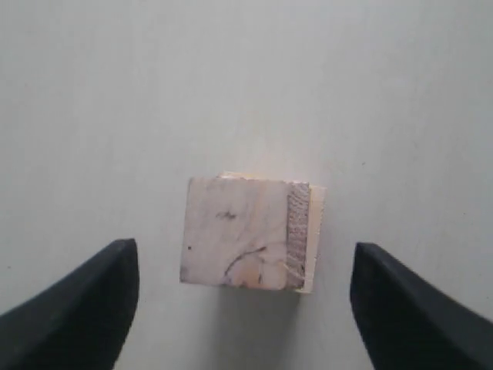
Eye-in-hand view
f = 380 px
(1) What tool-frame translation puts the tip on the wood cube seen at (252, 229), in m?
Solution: right by 0.001 m / up by 0.004 m / forward by 0.018 m
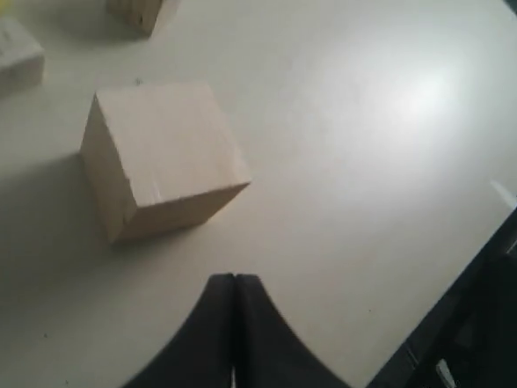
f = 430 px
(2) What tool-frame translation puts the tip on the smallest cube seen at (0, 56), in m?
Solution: left by 0.156 m / up by 0.054 m / forward by 0.201 m
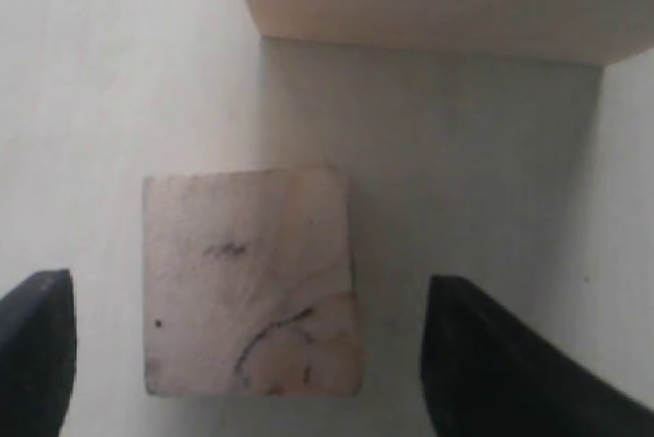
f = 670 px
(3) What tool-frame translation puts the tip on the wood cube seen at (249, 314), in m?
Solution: left by 0.002 m / up by 0.000 m / forward by 0.002 m
